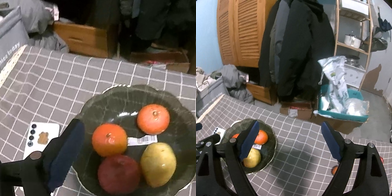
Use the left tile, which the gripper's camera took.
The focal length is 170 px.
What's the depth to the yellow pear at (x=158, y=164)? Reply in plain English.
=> The yellow pear at (x=158, y=164) has a depth from the camera of 0.241 m.
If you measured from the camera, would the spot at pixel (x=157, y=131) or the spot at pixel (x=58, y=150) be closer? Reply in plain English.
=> Between the spot at pixel (x=157, y=131) and the spot at pixel (x=58, y=150), the one that comes first in depth is the spot at pixel (x=58, y=150).
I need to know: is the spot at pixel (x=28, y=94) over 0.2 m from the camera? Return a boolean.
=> true
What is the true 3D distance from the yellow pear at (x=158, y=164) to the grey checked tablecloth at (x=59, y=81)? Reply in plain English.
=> Going straight from the yellow pear at (x=158, y=164) to the grey checked tablecloth at (x=59, y=81) covers 0.305 m.
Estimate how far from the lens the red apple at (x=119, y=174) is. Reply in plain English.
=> From the viewpoint of this photo, the red apple at (x=119, y=174) is 0.233 m away.
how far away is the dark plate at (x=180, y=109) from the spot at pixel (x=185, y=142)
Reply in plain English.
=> The segment joining the spot at pixel (x=185, y=142) and the dark plate at (x=180, y=109) has a length of 0.068 m.
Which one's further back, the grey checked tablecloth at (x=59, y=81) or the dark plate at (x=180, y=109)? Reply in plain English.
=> Of the pair the grey checked tablecloth at (x=59, y=81) and the dark plate at (x=180, y=109), the one farther out is the grey checked tablecloth.
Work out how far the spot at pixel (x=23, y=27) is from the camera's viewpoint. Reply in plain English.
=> Measured from the camera, the spot at pixel (x=23, y=27) is 0.490 m away.
